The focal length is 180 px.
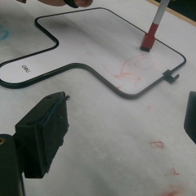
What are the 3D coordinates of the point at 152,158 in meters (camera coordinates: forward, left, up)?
(0.154, -0.048, -0.054)

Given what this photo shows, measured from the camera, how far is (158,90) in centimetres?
22.0

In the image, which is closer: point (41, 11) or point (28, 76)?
point (28, 76)

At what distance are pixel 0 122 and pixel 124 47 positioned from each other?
0.637ft

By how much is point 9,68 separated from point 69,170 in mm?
128

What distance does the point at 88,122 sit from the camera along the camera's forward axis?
170 millimetres

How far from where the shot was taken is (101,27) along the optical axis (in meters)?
0.300

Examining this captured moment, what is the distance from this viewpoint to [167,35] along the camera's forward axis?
33.7cm

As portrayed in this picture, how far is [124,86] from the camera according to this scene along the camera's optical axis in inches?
8.17

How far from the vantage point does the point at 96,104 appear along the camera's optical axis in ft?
0.615

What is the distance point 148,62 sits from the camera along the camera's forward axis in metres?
0.251

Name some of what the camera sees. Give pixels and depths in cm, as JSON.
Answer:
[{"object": "whiteboard", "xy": [111, 37], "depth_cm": 28.3}]

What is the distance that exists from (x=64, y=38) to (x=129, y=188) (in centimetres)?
20.8

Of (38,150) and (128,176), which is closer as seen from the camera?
(38,150)

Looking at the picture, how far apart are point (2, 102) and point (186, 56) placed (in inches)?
11.02

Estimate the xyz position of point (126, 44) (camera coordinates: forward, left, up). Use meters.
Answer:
(0.275, -0.045, 0.084)

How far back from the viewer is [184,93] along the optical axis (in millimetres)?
224

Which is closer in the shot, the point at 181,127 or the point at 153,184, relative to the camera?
the point at 153,184
